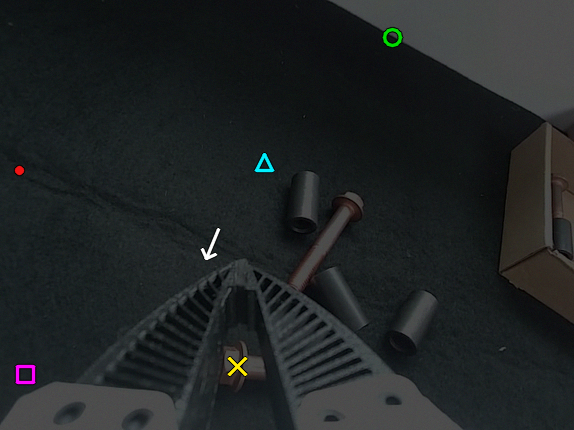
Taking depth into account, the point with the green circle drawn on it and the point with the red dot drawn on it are 340 millimetres apart.
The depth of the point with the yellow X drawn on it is 164 millimetres.
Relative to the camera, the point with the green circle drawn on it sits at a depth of 393 millimetres.
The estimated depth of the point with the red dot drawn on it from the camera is 186 millimetres.
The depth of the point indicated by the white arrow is 199 millimetres.
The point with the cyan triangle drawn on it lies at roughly 247 millimetres from the camera.
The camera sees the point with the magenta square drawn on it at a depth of 148 millimetres.
